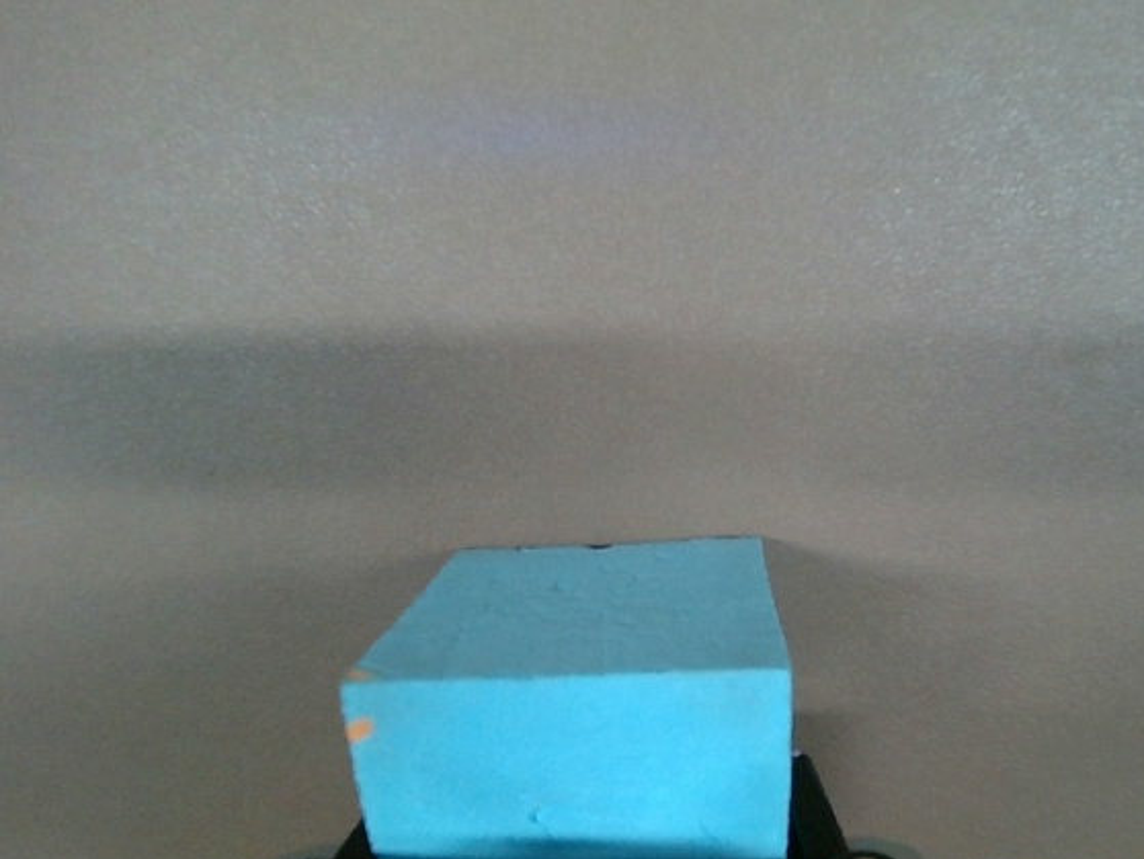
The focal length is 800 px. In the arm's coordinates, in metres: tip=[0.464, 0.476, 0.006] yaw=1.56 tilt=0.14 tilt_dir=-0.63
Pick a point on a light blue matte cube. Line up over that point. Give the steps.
Light blue matte cube: pixel (570, 718)
Going straight down, the gripper lands at: (608, 784)
Error right in the picture ≈ 0.003 m
Error up in the picture ≈ 0.043 m
Picture right, in the arm's axes = (cos(yaw), sin(yaw)) = (cos(1.56), sin(1.56)) = (0.011, 1.000)
Picture up, in the arm's axes = (-sin(yaw), cos(yaw)) = (-1.000, 0.011)
Move = error right * picture right + error up * picture up = 0.003 * (0.011, 1.000) + 0.043 * (-1.000, 0.011) = (-0.043, 0.003) m
Target = tip + move = (0.464, 0.476) + (-0.043, 0.003) = (0.421, 0.479) m
Length of the move = sqrt((-0.043)^2 + 0.003^2) = 0.043 m
Lined up to begin with (within 0.02 m)? 0.043 >= 0.02, so no
